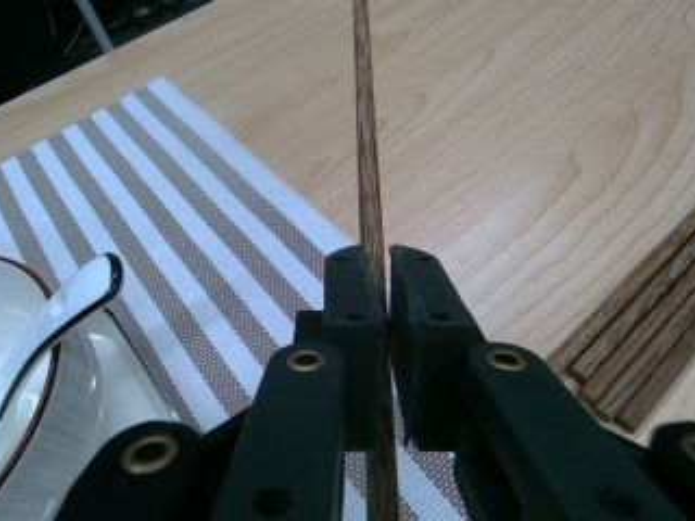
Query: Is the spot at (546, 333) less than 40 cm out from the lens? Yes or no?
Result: yes
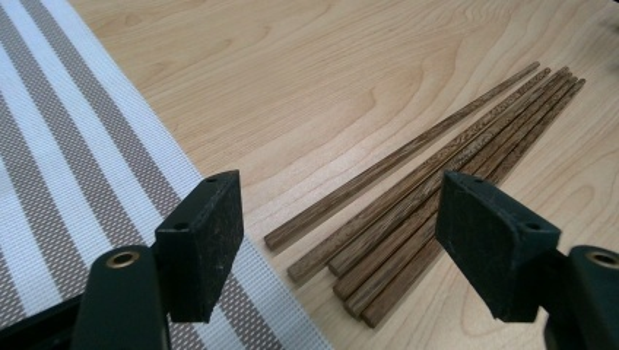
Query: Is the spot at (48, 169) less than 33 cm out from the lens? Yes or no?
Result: yes
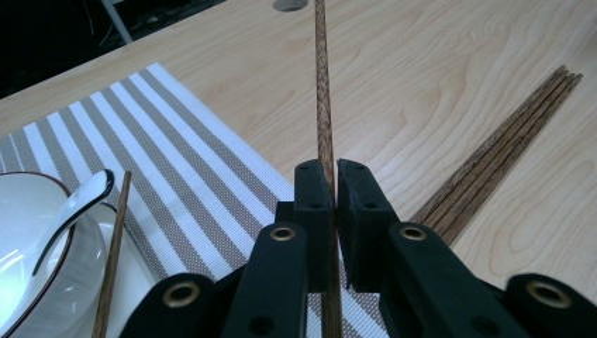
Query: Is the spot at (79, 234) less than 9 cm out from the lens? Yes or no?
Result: no
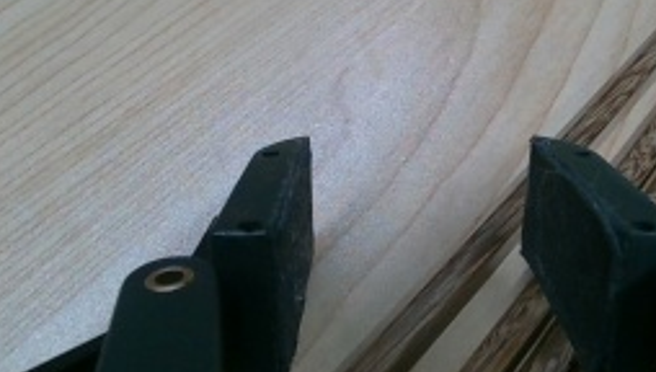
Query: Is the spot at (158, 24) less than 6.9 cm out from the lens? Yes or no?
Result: no
